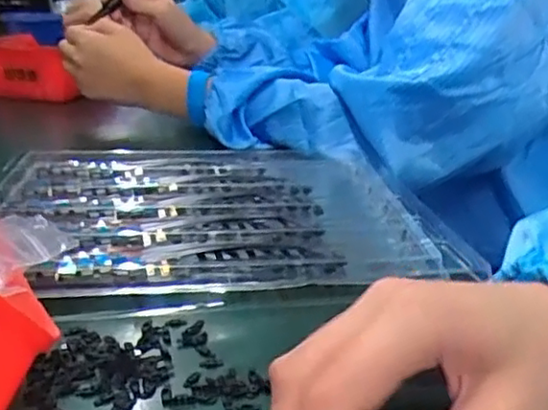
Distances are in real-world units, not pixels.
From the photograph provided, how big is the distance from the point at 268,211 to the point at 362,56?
45.0 cm

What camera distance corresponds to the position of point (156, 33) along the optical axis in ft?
2.57

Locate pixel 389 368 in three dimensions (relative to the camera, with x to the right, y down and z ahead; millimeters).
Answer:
(34, 48, 193)

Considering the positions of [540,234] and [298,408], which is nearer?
[298,408]

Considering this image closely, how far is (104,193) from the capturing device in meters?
0.45

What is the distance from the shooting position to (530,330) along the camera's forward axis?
0.21m

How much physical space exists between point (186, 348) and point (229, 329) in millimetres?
40

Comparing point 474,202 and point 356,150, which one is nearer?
point 356,150

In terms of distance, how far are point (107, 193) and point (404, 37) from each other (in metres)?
0.27

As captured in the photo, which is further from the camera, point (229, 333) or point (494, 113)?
point (494, 113)

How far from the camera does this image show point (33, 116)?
0.81 metres

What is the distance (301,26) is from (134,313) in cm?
68.8

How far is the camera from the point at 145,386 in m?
0.27

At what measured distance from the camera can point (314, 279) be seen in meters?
0.34

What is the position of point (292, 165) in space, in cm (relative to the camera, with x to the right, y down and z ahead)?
(1.5, -3.2, 53.1)

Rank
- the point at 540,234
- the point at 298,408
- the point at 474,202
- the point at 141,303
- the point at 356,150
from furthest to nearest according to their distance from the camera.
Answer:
the point at 474,202, the point at 356,150, the point at 141,303, the point at 540,234, the point at 298,408

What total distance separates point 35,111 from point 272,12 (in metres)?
0.36

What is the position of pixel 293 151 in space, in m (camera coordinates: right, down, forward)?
(0.016, -0.045, 0.561)

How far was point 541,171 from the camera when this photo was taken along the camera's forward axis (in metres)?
0.65

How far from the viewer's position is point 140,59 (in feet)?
2.26

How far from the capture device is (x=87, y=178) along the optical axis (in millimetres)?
478

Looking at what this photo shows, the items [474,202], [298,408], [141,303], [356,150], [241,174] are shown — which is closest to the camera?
[298,408]
